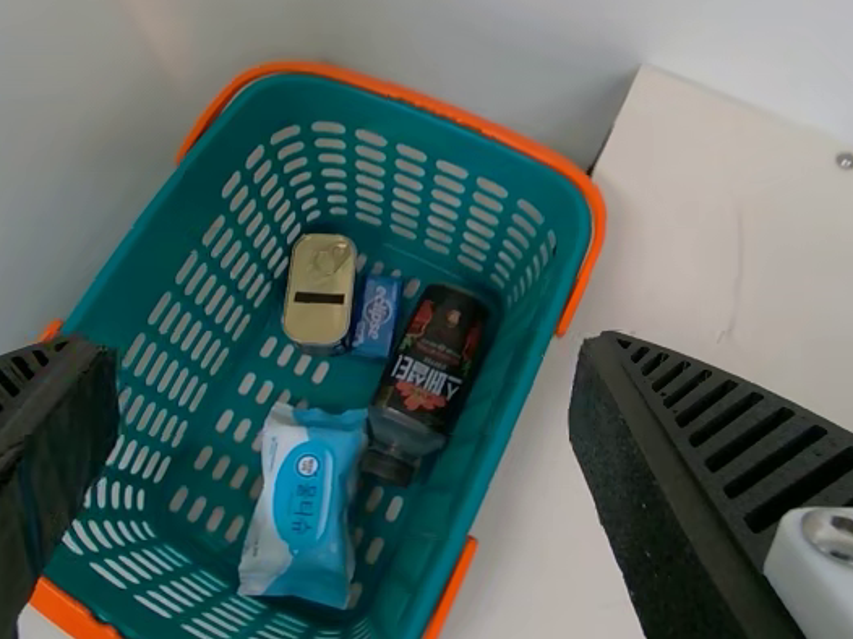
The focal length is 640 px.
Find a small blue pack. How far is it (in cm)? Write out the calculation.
Location: (375, 317)
Opposite edges: (369, 358), (384, 276)
Size in the image = √((384 − 369)² + (358 − 276)²) = 83 px
True size ≈ 7.6 cm
Depth = focal length × true size / size in the image = 640 × 7.6 / 83 = 58.6 cm
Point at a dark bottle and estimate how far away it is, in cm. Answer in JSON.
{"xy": [428, 378], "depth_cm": 49.1}
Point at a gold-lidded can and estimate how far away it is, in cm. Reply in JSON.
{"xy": [320, 294], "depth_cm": 54.0}
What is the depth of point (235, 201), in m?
0.467
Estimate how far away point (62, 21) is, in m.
0.401
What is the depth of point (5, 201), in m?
0.424
